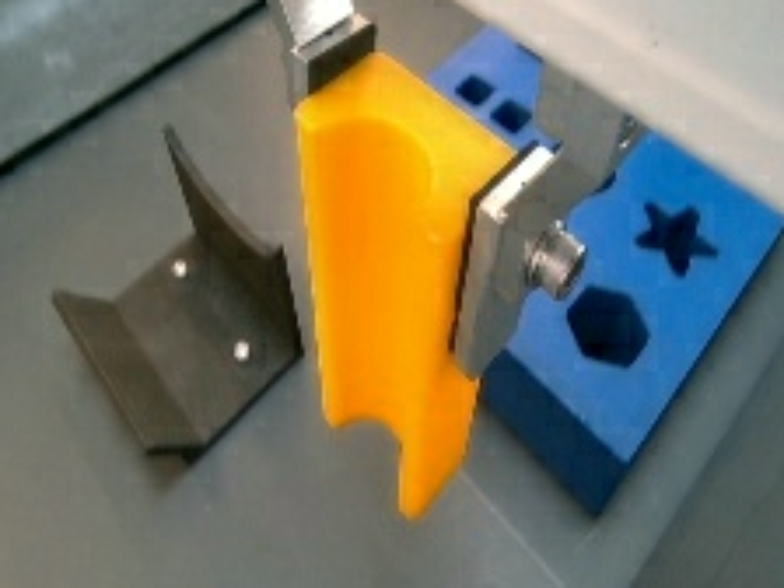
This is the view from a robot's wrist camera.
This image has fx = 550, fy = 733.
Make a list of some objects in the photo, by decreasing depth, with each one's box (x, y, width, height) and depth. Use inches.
1. black plastic bracket: [52, 130, 252, 328]; 14.3 in
2. blue shape sorting block: [430, 32, 354, 482]; 11.0 in

